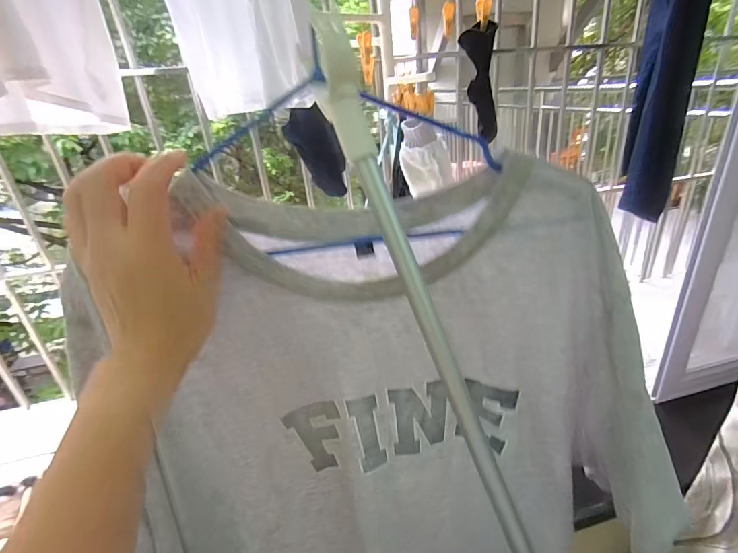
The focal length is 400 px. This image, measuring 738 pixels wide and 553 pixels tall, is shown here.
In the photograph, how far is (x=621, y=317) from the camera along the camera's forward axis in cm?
30.9

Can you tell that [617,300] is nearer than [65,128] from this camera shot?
Yes

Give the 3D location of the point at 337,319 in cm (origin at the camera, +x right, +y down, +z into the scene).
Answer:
(-2.5, 3.5, 32.2)

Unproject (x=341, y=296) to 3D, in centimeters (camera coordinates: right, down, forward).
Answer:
(-2.1, 1.6, 31.4)

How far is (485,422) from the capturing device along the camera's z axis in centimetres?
36.6

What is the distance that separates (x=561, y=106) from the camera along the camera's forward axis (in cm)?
126.2

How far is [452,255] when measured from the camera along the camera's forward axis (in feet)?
1.01

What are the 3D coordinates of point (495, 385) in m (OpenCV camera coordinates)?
(0.114, 0.099, 0.348)

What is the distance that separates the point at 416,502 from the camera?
0.39m

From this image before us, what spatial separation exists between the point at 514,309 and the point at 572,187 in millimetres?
108

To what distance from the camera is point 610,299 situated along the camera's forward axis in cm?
31.1

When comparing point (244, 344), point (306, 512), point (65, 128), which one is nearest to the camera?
point (244, 344)

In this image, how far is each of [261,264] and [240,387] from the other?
10.8 centimetres

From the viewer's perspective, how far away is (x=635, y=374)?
1.046ft

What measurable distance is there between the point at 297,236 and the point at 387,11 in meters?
0.72

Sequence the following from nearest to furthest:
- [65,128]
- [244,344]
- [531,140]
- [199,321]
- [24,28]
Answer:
[199,321], [244,344], [24,28], [65,128], [531,140]

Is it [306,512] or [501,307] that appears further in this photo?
[306,512]

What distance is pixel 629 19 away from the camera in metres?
1.17

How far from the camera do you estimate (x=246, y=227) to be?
0.30 metres

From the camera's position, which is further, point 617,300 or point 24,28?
point 24,28

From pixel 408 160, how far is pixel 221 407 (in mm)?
536

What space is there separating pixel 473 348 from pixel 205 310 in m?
0.21

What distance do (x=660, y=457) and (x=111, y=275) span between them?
45.0 cm
